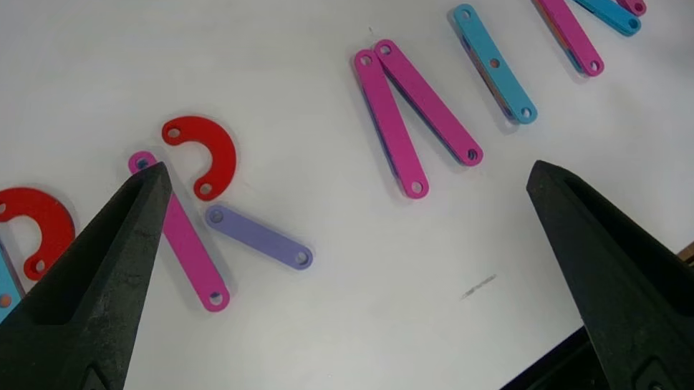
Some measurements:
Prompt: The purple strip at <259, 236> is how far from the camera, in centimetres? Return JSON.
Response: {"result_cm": 34}

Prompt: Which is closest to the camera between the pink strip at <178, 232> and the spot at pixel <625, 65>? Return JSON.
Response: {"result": "pink strip at <178, 232>"}

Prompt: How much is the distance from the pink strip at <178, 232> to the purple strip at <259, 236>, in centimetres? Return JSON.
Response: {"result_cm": 6}

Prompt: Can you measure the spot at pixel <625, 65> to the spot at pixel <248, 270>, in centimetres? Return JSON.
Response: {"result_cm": 39}

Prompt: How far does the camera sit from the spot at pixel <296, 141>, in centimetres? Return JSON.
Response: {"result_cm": 37}

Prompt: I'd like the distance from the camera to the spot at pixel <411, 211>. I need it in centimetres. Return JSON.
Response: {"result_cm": 38}

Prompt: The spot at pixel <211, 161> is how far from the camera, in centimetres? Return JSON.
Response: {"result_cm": 35}

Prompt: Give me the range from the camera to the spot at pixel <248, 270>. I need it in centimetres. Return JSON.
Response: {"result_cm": 34}

